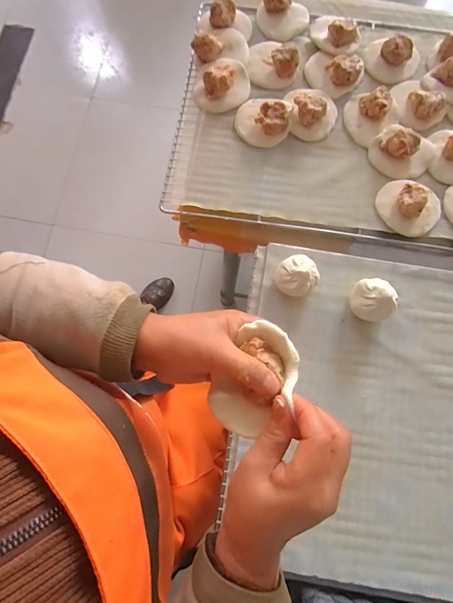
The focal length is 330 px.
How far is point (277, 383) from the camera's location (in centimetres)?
24.7

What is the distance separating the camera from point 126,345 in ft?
0.824

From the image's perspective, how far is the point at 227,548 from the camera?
0.234 meters

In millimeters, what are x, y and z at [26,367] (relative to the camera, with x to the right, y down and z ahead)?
(-125, 41, 204)

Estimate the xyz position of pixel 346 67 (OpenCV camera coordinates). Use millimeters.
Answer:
(188, -367, 514)

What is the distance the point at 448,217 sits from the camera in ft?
1.580

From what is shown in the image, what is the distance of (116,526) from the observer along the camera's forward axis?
183 mm

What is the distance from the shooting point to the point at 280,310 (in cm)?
43.8

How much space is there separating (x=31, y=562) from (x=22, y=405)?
75mm

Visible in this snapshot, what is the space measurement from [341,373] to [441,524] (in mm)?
204

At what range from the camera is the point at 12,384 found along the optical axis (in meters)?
0.187

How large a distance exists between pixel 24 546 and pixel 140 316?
0.506ft

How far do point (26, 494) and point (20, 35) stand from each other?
2019 mm

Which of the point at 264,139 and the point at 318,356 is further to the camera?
the point at 264,139

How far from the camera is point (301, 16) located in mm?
557

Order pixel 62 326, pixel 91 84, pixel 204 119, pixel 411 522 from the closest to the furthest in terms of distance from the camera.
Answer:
pixel 62 326, pixel 411 522, pixel 204 119, pixel 91 84

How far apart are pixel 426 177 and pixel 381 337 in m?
0.265

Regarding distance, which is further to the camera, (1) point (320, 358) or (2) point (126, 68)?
(2) point (126, 68)

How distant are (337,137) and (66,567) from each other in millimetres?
585

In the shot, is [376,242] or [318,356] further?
[376,242]

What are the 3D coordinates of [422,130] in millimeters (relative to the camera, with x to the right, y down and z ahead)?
(308, -269, 517)

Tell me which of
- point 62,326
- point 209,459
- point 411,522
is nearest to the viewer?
point 62,326

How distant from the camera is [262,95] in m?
0.530
